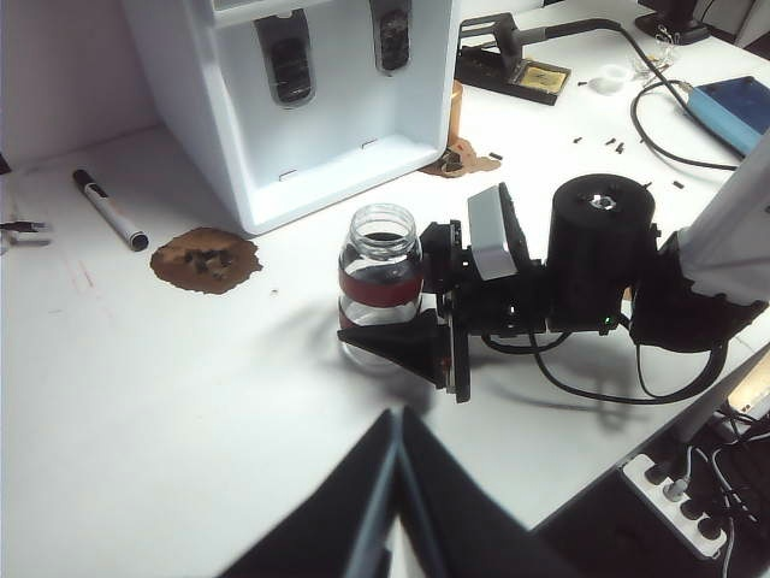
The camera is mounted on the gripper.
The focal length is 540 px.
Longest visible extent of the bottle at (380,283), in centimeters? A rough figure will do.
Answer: 9
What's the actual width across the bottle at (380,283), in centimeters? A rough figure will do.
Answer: 6
